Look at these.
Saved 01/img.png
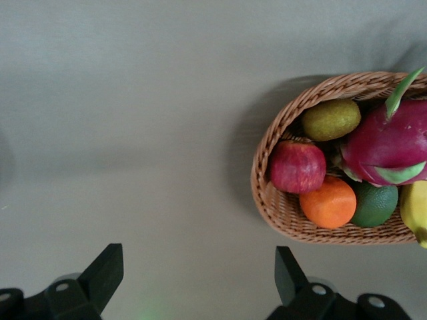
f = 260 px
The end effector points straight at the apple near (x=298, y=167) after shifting 4.2 in to the right and 1.7 in up.
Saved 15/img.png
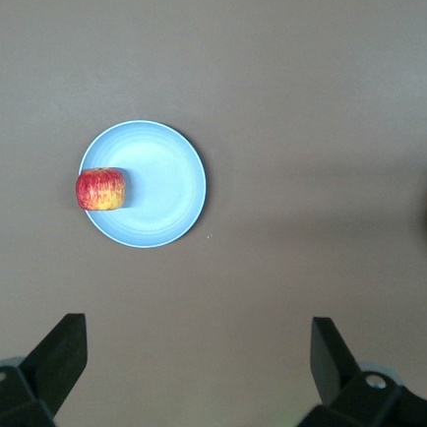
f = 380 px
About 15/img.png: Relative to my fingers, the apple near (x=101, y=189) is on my left.
